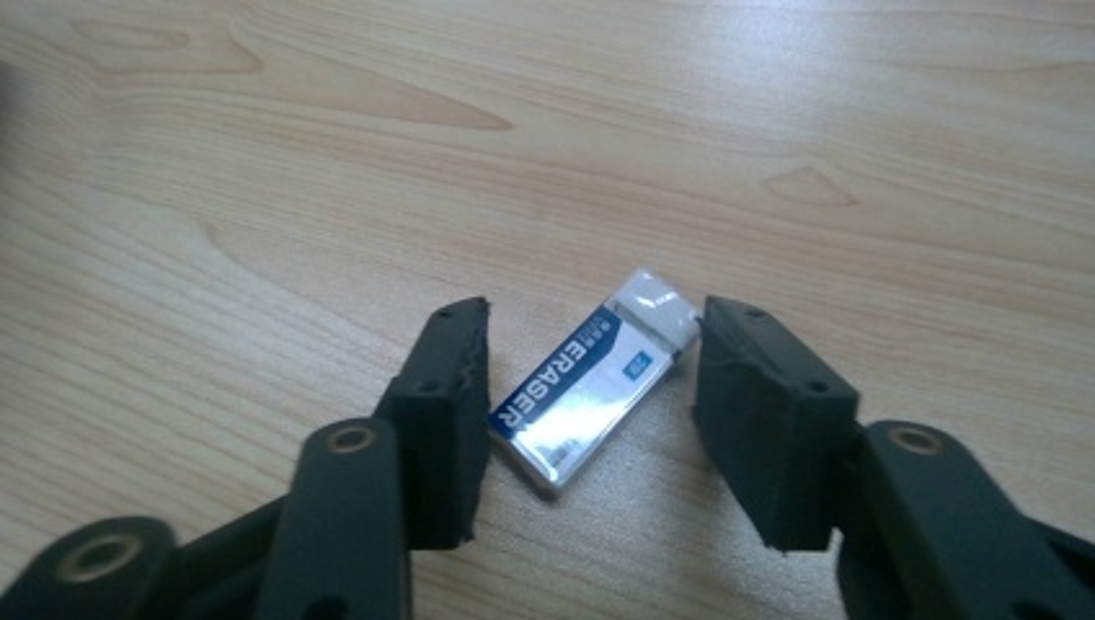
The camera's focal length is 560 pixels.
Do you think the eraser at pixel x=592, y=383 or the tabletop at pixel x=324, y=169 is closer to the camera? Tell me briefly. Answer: Closer: the eraser
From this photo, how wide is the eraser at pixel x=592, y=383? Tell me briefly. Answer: Maybe 0.7 in.
